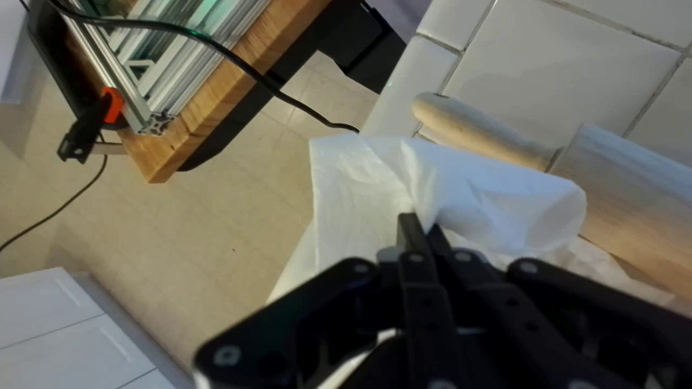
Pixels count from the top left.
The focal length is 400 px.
Please tell me the depth of the spot at pixel x=88, y=344 as seen from the camera. Report lengths in meters. Tell me briefly. -> Around 1.539 m.
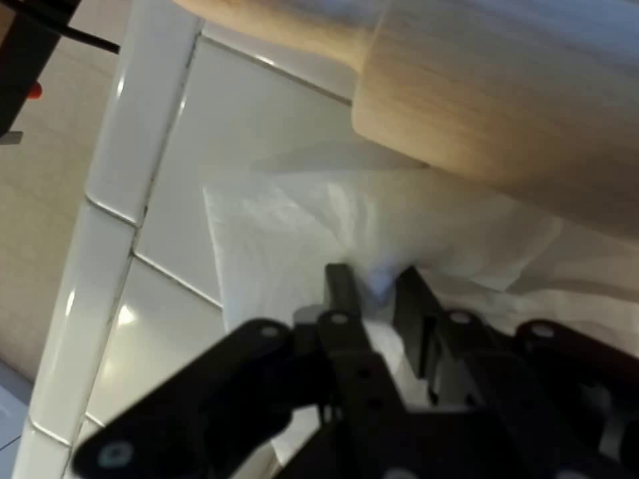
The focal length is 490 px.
Please tell me the depth of the tissue at x=277, y=246 as seen from the camera. Report lengths in meters. Tell me briefly. -> Around 0.191 m.
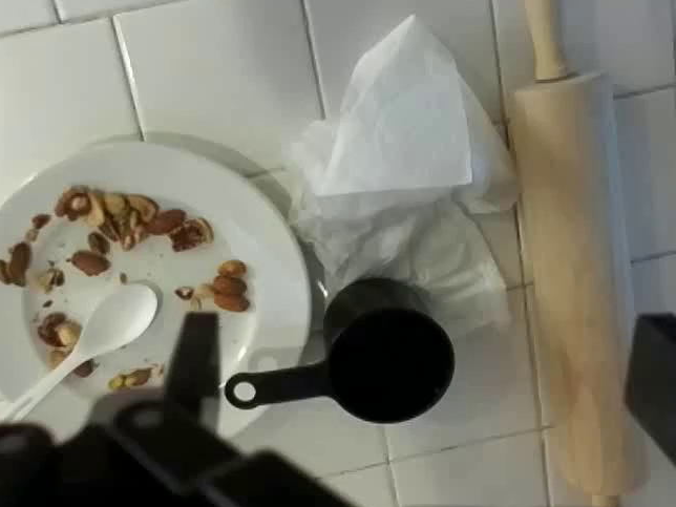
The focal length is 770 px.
Please tell me the depth of the tissue at x=403, y=126 as seen from the camera. Report lengths in meters. Tell me briefly. -> Around 0.424 m.
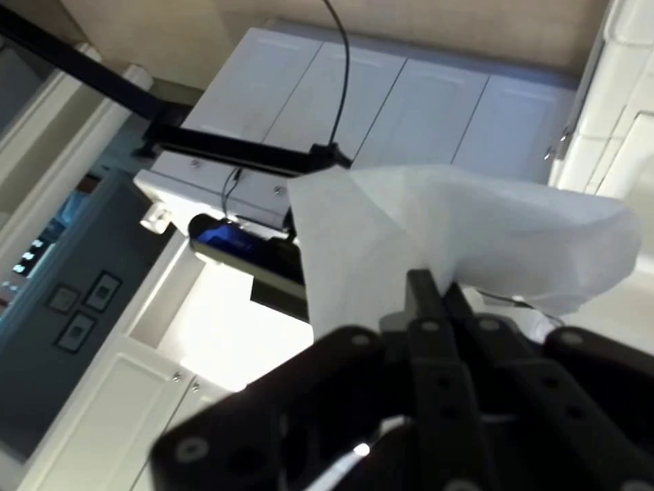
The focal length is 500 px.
Please tell me the depth of the white tissue at x=485, y=232 as seen from the camera. Report lengths in meters. Tell me briefly. -> Around 0.167 m.
